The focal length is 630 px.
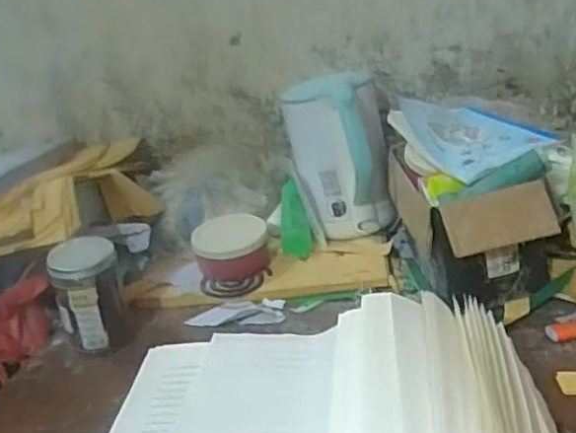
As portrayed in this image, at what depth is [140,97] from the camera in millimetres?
1213

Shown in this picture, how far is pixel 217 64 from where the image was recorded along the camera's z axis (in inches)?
45.02

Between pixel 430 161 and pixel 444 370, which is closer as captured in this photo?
pixel 444 370

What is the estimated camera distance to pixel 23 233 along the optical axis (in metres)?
0.880

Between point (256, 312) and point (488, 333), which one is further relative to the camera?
point (256, 312)

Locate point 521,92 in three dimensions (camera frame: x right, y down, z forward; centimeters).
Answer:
(37.9, -20.2, 101.9)

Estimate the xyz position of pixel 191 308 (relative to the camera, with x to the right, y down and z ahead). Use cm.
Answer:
(-14.1, 13.4, 92.1)

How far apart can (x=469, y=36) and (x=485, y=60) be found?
0.048 m

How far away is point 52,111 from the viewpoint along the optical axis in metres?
1.268

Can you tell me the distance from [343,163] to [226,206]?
0.740ft

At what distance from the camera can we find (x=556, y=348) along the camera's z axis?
72.7 cm

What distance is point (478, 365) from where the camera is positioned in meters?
0.491

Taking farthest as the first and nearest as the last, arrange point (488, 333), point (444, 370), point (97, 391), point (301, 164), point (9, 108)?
point (9, 108) → point (301, 164) → point (97, 391) → point (488, 333) → point (444, 370)

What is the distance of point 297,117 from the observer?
38.35 inches

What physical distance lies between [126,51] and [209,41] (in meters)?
0.174

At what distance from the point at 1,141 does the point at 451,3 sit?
37.44 inches

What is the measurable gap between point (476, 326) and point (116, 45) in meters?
0.909

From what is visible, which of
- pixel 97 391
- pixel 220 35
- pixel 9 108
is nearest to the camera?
pixel 97 391

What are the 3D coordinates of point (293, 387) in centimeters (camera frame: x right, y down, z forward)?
(0.5, 14.8, 54.5)

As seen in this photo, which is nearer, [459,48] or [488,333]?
[488,333]

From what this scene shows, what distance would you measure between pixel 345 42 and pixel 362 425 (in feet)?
2.379

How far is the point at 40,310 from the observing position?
0.952 m

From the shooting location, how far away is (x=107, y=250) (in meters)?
0.817
